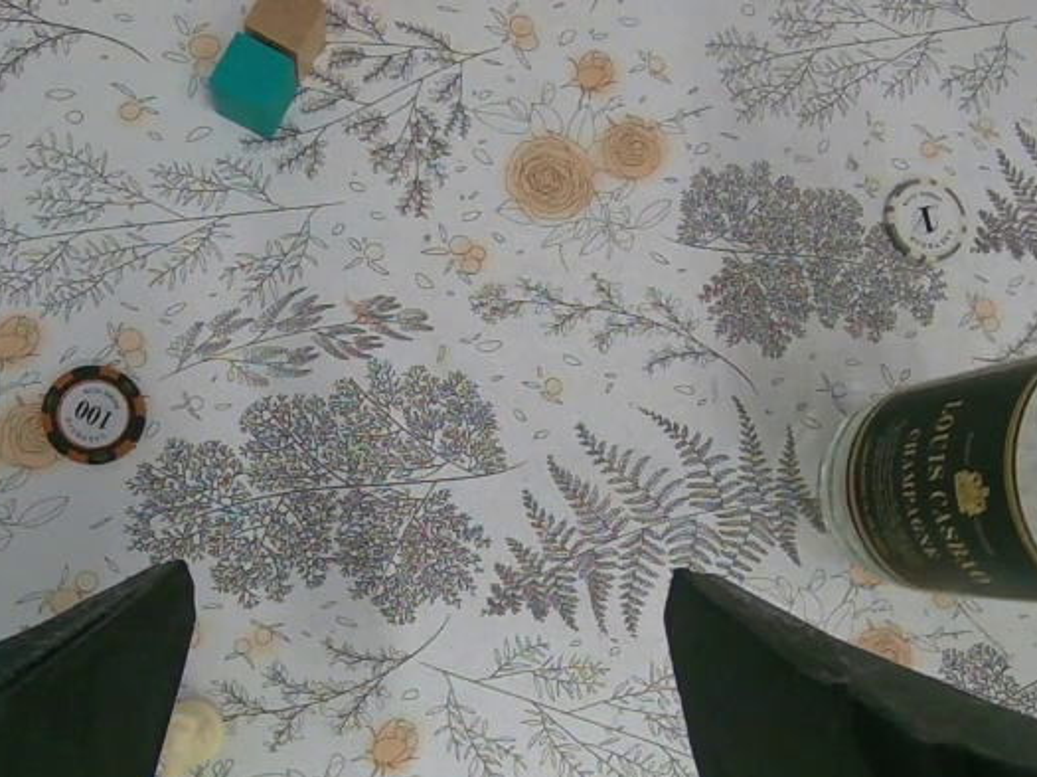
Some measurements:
**If the wrist camera were aimed at the teal cube at column 253, row 80, which way should it pan to aim at the poker chip at column 95, row 404, right or left?**
Left.

**After trading the spots of the round token at column 921, row 206 and the teal cube at column 253, row 80, which way would the round token at column 921, row 206 have moved in the picture, right or left?**
Left.

**If the poker chip at column 95, row 404 were slid straight toward the round token at column 921, row 206, would it move left or right across the image?**
Right.

**Reading the picture as a north-up map, is the round token at column 921, row 206 further north than the poker chip at column 95, row 404?**
Yes.

